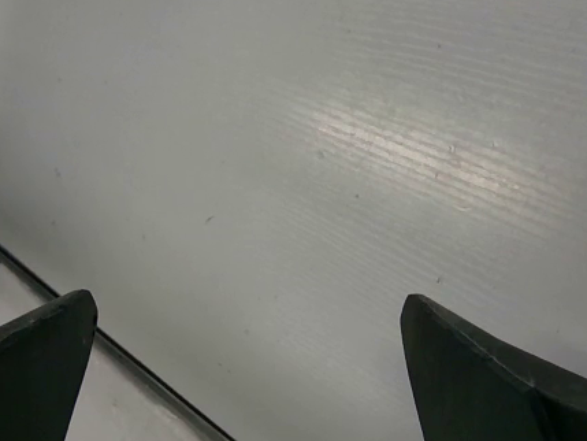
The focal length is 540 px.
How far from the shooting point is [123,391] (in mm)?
350

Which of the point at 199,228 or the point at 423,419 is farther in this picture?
the point at 199,228

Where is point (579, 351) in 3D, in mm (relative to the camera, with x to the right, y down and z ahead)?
(115, 53, 220)

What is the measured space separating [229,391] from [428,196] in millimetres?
159

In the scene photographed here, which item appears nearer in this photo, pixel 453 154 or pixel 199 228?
pixel 453 154

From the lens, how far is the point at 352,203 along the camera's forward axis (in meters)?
0.28

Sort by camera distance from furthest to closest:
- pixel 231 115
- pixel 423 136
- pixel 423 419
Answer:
pixel 231 115 → pixel 423 136 → pixel 423 419

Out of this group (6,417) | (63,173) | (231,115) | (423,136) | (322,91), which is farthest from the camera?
(63,173)

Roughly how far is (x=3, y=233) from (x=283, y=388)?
0.30 meters

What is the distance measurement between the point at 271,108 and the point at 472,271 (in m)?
0.14

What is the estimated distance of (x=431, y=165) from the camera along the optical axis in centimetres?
25.9

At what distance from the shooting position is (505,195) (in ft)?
0.79

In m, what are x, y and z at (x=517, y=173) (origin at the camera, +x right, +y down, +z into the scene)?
(0.098, -0.020, 0.239)

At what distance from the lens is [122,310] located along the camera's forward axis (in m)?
0.36

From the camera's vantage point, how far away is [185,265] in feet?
1.10

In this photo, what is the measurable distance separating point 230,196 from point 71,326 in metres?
0.20

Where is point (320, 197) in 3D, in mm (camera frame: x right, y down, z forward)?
(14, -12, 289)

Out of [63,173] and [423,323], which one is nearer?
[423,323]

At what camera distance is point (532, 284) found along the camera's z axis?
0.23 metres

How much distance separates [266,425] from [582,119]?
0.22m

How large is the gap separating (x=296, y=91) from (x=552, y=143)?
0.444 feet

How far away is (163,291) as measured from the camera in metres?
0.34

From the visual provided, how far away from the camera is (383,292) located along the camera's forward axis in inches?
10.48
